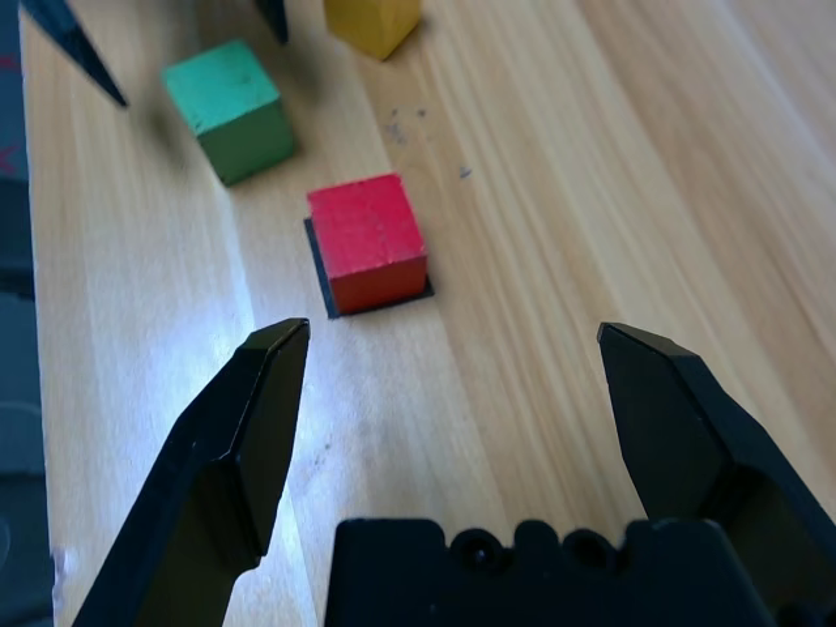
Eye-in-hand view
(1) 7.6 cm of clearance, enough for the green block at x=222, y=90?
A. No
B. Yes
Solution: B
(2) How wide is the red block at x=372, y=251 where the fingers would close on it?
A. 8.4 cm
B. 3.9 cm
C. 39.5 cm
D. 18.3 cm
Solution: B
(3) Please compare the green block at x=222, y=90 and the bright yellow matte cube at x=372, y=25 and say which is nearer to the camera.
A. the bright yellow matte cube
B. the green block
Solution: B
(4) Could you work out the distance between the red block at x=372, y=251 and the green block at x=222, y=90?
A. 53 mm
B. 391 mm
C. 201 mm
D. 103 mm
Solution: D
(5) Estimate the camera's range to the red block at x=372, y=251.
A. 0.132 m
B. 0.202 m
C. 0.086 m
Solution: B
